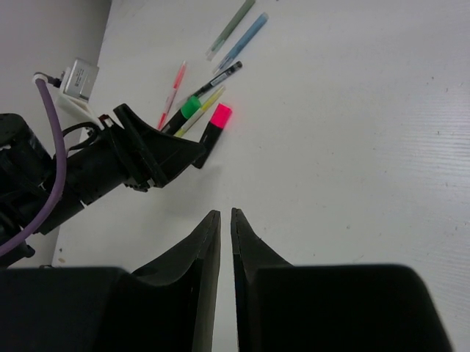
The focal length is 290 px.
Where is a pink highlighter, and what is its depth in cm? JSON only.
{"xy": [217, 122], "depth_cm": 43.5}
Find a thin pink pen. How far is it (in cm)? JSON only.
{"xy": [181, 71], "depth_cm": 52.0}
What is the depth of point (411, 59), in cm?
31.0
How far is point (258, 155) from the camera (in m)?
0.404
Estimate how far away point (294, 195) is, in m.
0.363
